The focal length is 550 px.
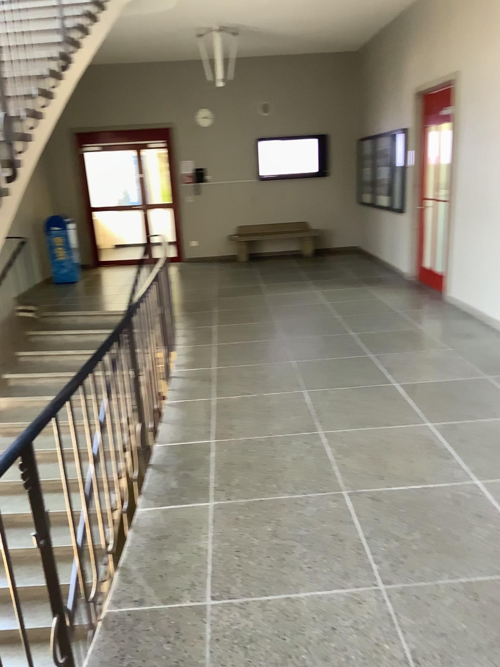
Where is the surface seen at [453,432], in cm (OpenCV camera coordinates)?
(124, 65, 338)

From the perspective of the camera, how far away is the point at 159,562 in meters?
2.40

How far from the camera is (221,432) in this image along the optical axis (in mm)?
3570

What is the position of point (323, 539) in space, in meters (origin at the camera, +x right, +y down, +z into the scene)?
(0.33, 0.96, 2.49)

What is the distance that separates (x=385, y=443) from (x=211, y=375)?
1.68 meters

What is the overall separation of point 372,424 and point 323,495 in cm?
85

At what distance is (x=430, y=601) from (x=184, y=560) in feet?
3.32

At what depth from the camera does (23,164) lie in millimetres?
3432

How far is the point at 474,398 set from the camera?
3.84 metres

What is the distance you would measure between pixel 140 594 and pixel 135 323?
1716 mm

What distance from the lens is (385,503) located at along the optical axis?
8.92ft

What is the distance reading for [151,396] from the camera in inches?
135

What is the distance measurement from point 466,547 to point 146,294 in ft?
8.08

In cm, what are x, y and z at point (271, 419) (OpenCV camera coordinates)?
(15, 62, 370)

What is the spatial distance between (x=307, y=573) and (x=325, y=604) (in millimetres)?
183

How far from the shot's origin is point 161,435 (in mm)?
3604

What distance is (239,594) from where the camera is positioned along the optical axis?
220 cm

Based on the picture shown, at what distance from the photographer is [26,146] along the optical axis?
137 inches
